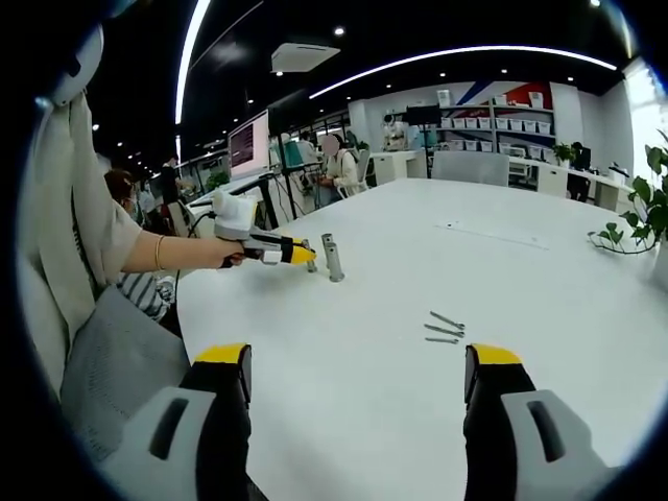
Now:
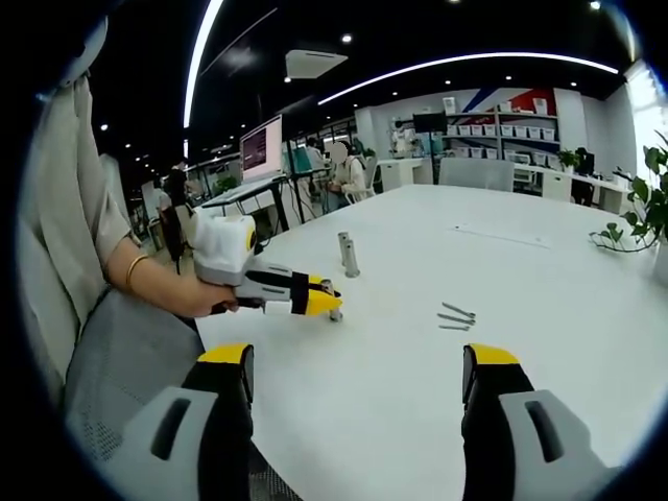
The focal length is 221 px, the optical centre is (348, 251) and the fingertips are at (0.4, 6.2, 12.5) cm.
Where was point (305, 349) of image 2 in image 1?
[294, 352]
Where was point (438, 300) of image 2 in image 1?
[426, 306]
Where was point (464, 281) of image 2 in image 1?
[455, 286]
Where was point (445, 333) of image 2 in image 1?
[432, 346]
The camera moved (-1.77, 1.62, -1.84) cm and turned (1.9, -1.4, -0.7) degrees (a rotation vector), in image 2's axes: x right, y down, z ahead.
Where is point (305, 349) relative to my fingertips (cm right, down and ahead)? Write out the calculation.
In image 1: (294, 352)
Lens distortion: too large to triangulate
Depth ~ 25.0 cm
Right of the camera ~ -5.3 cm
Down from the camera ~ 12.1 cm
Offset = (right, down, depth) - fingertips = (-5.3, 12.1, 25.0) - (0.4, 6.2, 12.5) = (-5.7, 5.9, 12.5) cm
Is that point where the fingertips would close? no
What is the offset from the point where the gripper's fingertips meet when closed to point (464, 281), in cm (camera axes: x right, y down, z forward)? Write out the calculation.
In image 1: (455, 286)
Lens distortion: small
With the camera's turn undone = (455, 286) rotated by (-1.9, 1.4, 0.7) degrees = (462, 295)
Parallax in y = 295 - 281 = 14 px
Pixels from centre = 295 - 251 = 44 px
Depth = (focal length * move down - pixels from centre * move ahead) / parallax = (221 * 1.62 - 44 * (-1.84)) / 14 = (358.02 - (-80.96)) / 14 = 438.98 / 14 = 31.4 cm
Right of the camera ~ 18.5 cm
Down from the camera ~ 4.8 cm
Offset = (right, down, depth) - fingertips = (18.5, 4.8, 31.4) - (0.4, 6.2, 12.5) = (18.1, -1.4, 18.9) cm
Is that point where the fingertips would close? no
